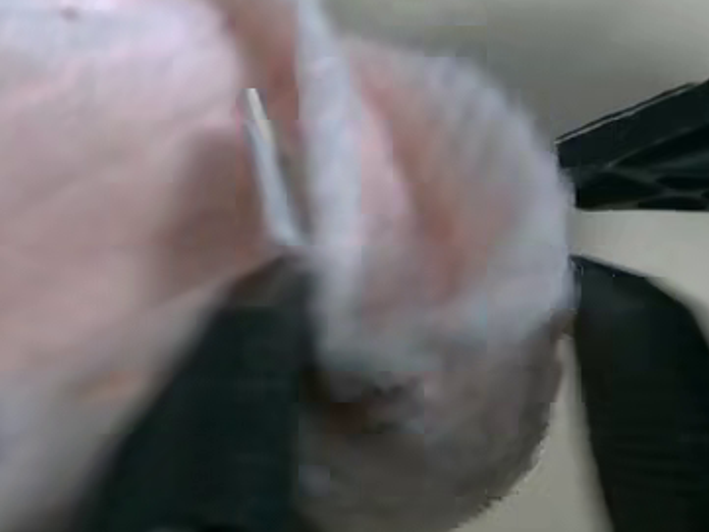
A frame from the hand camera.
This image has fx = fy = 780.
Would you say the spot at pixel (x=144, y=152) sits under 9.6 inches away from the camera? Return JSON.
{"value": true}

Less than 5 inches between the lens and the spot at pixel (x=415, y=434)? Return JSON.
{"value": true}

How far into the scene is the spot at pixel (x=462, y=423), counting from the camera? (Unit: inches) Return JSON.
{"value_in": 3.4}

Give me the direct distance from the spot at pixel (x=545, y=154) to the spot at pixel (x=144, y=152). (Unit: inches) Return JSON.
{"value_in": 2.4}

